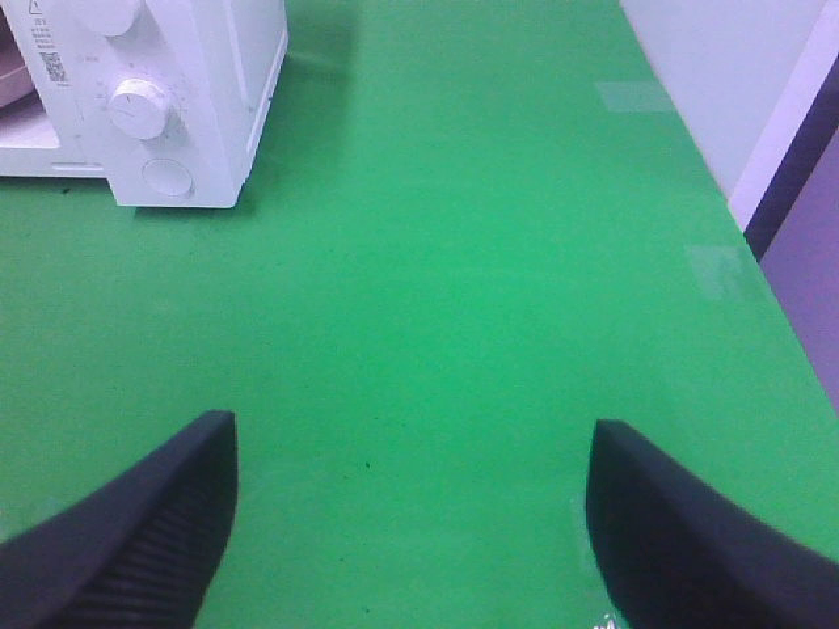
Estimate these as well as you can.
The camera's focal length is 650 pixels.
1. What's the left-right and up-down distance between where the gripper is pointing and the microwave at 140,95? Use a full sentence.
Aiming the tool tip at the microwave at 140,95 without moving forward requires 17.2 cm left and 3.9 cm up.
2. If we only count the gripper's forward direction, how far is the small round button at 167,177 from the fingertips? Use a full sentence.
The along-axis distance from the fingertips to the small round button at 167,177 works out to 38.9 cm.
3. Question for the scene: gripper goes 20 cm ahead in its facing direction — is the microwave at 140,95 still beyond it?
yes
